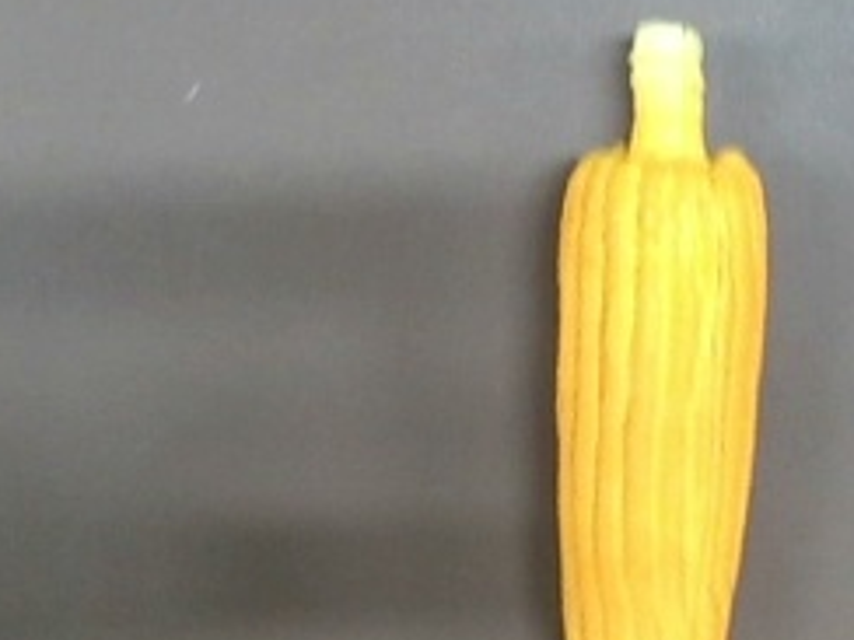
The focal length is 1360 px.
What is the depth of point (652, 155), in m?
0.305
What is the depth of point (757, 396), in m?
0.356
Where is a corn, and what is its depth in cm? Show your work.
Location: (663, 229)
Endpoints: (556, 426), (752, 430)
Apparent size = √((752 - 556)² + (430 - 426)²) = 196 px
Real size ≈ 4.6 cm
Depth = focal length · real size / apparent size = 1360 · 4.6 / 196 = 31.9 cm
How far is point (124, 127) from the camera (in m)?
0.348
